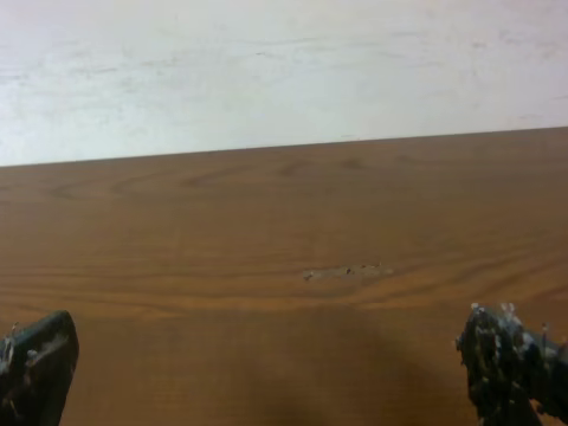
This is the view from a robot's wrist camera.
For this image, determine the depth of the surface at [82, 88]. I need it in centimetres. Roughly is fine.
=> 55 centimetres
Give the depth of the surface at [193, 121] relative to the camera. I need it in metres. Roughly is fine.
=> 0.58 metres
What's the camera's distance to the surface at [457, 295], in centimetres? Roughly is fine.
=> 32 centimetres
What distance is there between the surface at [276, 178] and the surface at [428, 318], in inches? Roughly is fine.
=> 11 inches
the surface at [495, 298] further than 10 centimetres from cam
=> Yes
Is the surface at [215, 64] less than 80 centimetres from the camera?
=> Yes
